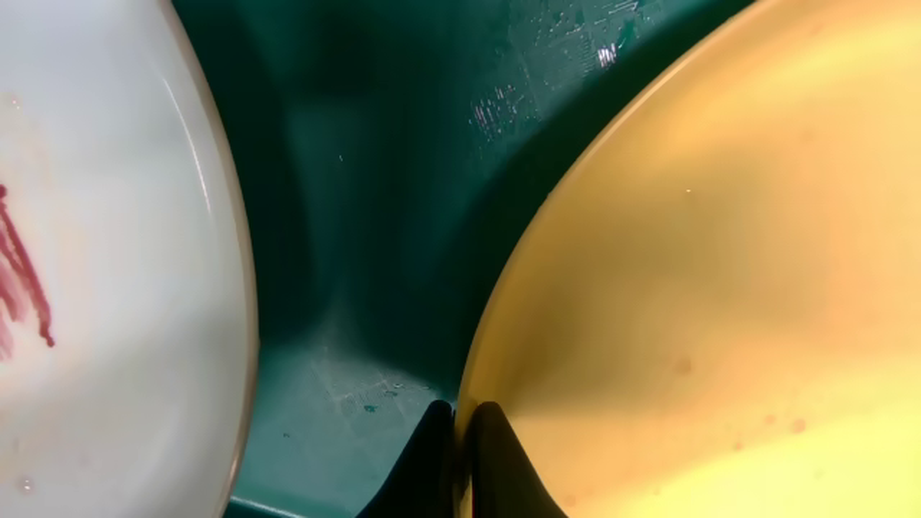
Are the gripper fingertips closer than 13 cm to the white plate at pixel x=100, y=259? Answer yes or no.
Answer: yes
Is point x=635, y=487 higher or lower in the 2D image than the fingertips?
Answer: lower
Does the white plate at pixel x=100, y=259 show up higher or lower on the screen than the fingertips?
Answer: higher
